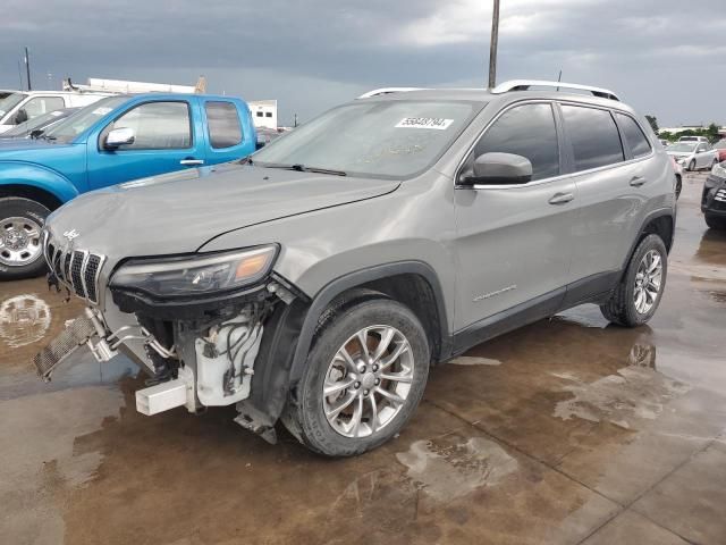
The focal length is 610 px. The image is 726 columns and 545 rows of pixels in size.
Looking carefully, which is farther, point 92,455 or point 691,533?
point 92,455

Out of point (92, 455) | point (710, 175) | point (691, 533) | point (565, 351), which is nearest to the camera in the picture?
point (691, 533)

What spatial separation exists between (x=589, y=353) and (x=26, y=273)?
204 inches

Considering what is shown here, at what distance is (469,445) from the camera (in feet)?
10.2

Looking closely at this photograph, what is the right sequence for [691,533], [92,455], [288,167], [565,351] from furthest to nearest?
[565,351] → [288,167] → [92,455] → [691,533]

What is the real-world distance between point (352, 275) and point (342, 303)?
0.53ft

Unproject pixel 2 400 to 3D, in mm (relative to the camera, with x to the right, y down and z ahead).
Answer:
(-2065, 732, 3514)

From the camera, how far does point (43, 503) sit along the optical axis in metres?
2.59

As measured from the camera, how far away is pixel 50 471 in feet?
9.25

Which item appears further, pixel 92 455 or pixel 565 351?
pixel 565 351

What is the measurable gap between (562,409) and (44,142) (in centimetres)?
555

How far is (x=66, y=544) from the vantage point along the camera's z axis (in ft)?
7.70

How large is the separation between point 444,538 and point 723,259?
739 cm

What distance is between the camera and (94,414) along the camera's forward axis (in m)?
3.36

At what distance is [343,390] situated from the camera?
9.18 ft

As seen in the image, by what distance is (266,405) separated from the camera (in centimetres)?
258

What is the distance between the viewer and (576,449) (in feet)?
10.2

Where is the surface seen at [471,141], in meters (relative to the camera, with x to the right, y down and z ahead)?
(0.57, -0.69, 3.24)

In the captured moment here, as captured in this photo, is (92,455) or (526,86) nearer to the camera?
(92,455)

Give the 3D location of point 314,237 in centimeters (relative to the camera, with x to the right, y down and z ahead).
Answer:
(-20, -15, 257)

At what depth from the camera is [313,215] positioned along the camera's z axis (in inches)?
104

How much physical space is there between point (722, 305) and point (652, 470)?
3627 millimetres

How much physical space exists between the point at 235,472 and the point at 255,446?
0.24 meters
